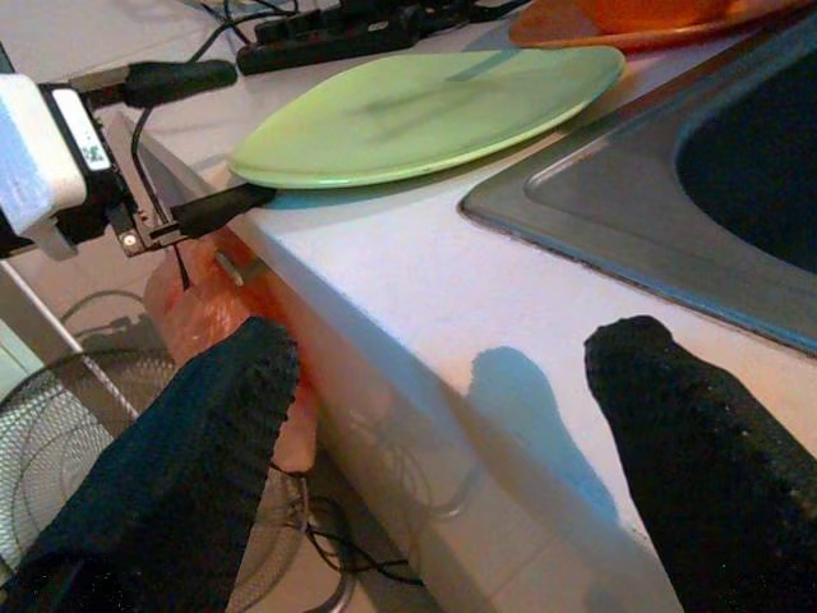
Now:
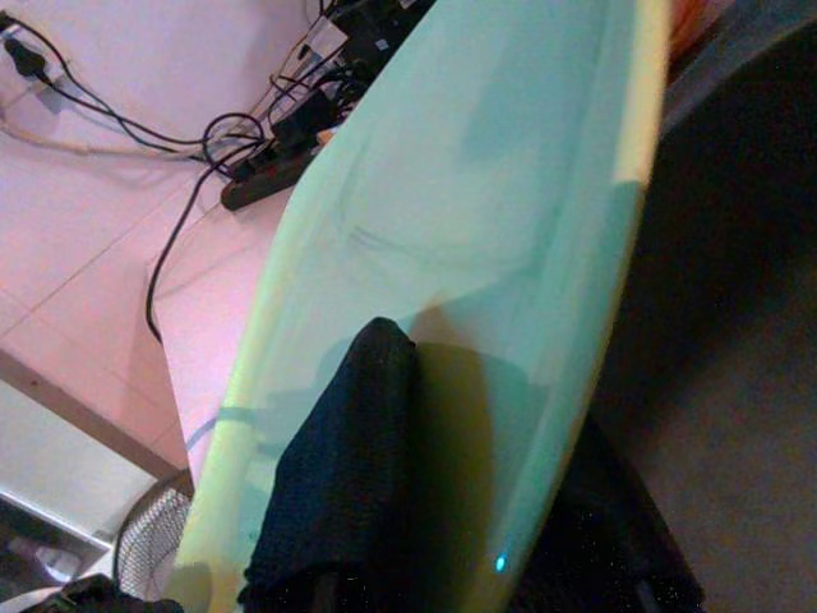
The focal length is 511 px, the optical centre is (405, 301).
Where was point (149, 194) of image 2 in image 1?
[149, 29]
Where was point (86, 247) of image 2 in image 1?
[54, 60]
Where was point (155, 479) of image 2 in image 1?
[49, 360]
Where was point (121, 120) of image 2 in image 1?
out of view
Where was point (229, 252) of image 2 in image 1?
[248, 103]
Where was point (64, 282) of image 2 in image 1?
hidden
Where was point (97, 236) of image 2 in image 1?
[72, 53]
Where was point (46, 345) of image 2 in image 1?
out of view
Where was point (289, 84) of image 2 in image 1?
out of view
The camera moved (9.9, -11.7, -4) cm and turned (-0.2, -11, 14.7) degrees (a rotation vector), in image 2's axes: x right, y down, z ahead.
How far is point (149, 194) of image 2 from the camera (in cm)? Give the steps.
In image 1: (149, 29)
Lens distortion: small
Corrected for the turn = (149, 29) rotated by (0.2, 11, -14.7) degrees = (207, 105)
Parallax in y = 105 - 194 = -89 px
Pixels from centre = 105 - 301 = -196 px
Depth = (focal length * move down - pixels from centre * move ahead) / parallax = (511 * (-11.7) - (-196) * (-4)) / (-89) = (-5978.7 - 784) / (-89) = -6762.7 / (-89) = 76.0 cm
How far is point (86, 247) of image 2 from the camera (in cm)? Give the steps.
In image 1: (54, 60)
Lens distortion: small
Corrected for the turn = (54, 60) rotated by (0.2, 11, -14.7) degrees = (139, 159)
Parallax in y = 159 - 247 = -88 px
Pixels from centre = 159 - 301 = -142 px
Depth = (focal length * move down - pixels from centre * move ahead) / parallax = (511 * (-11.7) - (-142) * (-4)) / (-88) = (-5978.7 - 568) / (-88) = -6546.7 / (-88) = 74.4 cm
